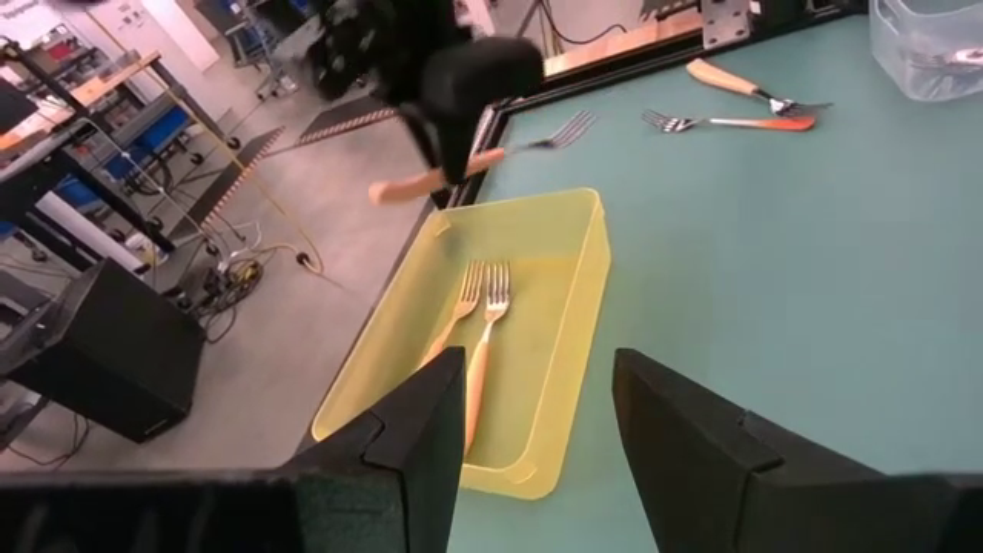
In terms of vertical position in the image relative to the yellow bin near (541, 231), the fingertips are further down.
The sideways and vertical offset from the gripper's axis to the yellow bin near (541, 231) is 3.1cm right and 6.0cm down.
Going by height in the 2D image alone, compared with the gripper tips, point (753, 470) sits lower.
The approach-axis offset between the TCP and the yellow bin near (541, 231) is 35.9cm.
